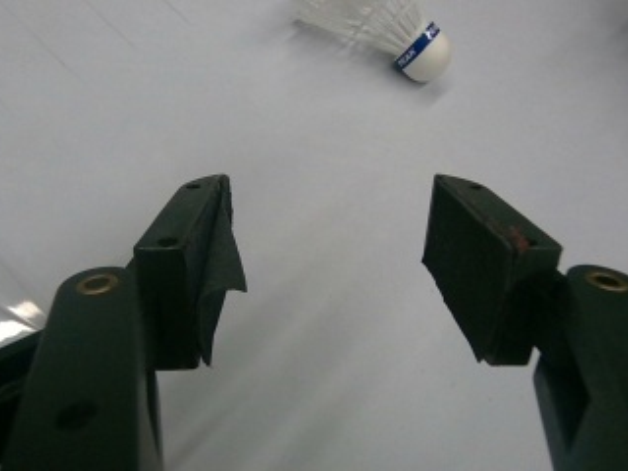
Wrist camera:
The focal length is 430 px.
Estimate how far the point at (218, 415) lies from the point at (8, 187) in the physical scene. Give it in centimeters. 11.6 centimeters
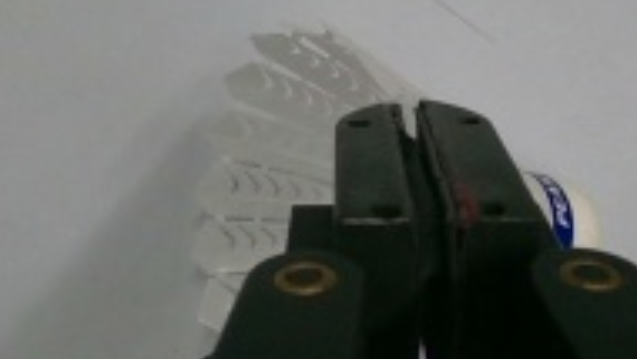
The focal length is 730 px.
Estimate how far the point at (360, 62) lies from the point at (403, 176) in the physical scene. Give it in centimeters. 7.2 centimeters
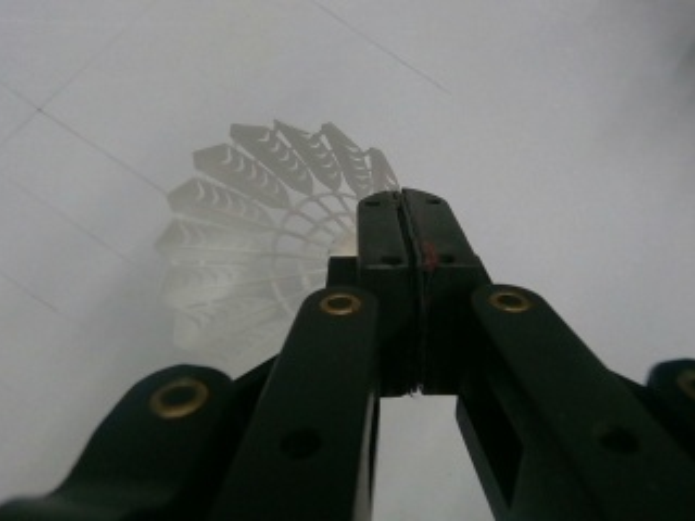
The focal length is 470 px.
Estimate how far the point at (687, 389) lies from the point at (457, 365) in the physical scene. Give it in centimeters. 3.8 centimeters
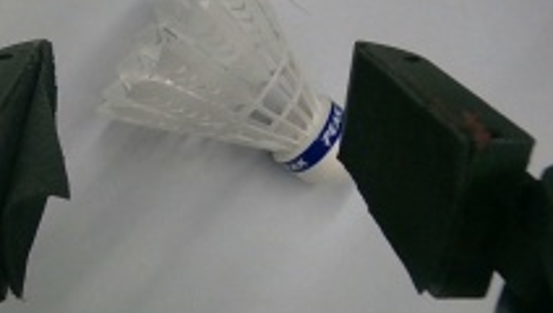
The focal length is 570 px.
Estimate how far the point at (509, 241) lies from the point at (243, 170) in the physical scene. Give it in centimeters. 11.1 centimeters
